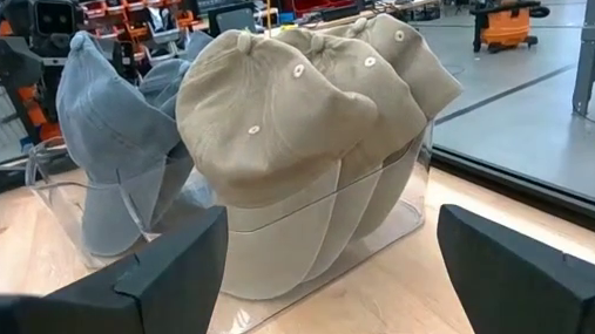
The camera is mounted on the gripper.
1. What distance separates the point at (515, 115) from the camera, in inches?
100.8 in.
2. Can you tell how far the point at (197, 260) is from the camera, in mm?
82 mm.
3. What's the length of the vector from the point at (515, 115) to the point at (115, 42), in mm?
2698 mm.
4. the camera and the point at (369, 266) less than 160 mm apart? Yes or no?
No.
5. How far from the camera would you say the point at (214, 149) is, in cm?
27.9 cm.
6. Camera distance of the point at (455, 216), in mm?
96 mm.
